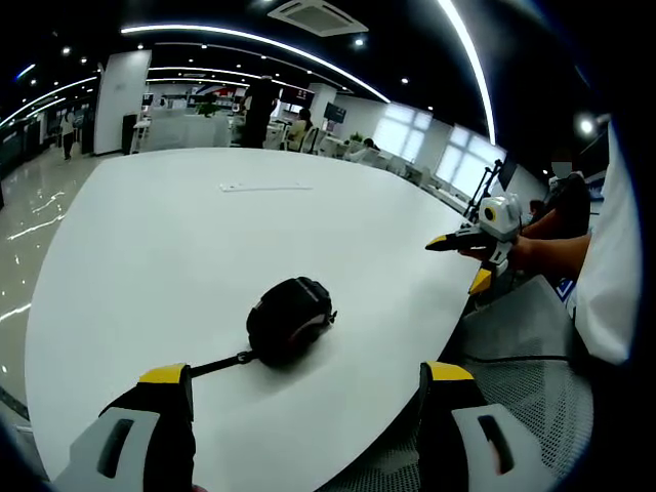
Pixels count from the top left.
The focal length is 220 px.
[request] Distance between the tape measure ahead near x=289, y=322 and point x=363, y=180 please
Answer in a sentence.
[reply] The distance from the tape measure ahead near x=289, y=322 to point x=363, y=180 is 107.0 cm.
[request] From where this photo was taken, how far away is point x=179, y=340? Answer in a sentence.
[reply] The z-distance from the camera to point x=179, y=340 is 19.1 cm.
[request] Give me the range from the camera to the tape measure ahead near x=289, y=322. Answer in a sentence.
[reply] The tape measure ahead near x=289, y=322 is at a depth of 17.9 cm.
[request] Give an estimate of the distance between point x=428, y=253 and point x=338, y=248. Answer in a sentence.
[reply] The real-world distance between point x=428, y=253 and point x=338, y=248 is approximately 31.6 cm.
